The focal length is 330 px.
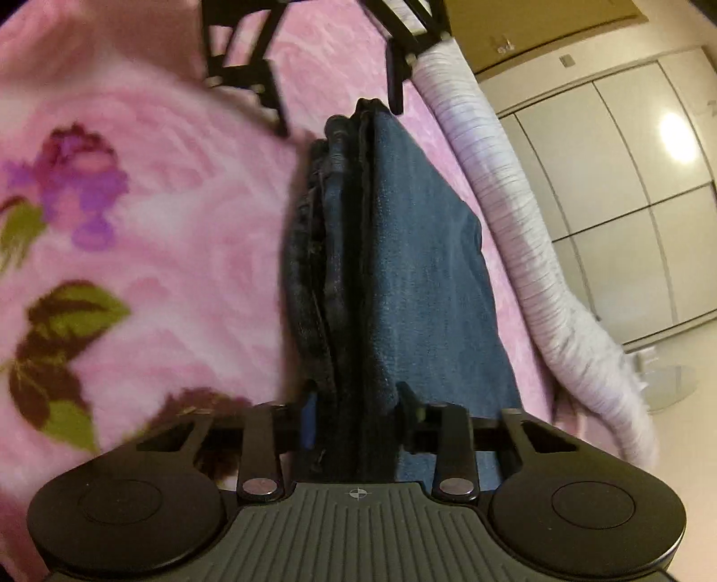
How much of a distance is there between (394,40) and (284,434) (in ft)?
0.79

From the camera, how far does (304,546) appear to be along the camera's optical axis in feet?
0.14

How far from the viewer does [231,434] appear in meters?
0.08

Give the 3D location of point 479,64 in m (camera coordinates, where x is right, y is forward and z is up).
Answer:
(0.709, 1.506, 1.498)

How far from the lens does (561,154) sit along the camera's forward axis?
4.915 ft

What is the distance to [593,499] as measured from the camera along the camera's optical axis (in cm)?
4.4

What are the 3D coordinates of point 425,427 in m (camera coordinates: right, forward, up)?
(0.019, 0.095, -0.035)

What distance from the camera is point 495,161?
25.00 inches

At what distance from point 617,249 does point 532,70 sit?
1.16 metres

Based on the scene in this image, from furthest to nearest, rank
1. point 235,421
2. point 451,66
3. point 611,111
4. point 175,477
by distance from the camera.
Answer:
point 611,111 → point 451,66 → point 235,421 → point 175,477

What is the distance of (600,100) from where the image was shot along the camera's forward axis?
123.5 centimetres

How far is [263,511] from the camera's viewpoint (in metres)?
0.05

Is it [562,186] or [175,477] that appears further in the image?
[562,186]

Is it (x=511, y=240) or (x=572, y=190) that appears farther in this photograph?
(x=572, y=190)

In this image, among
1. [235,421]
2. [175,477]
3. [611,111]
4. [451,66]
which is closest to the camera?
[175,477]

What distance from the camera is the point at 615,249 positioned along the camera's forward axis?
1485mm

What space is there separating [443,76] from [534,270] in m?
0.50

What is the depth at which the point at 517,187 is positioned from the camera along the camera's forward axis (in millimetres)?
638

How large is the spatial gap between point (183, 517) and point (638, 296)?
2.19 m

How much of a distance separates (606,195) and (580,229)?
27.2cm

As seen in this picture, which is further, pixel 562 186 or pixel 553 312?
pixel 562 186

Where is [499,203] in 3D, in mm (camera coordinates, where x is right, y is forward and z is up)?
(297, 650, 236)

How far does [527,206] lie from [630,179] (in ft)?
4.72
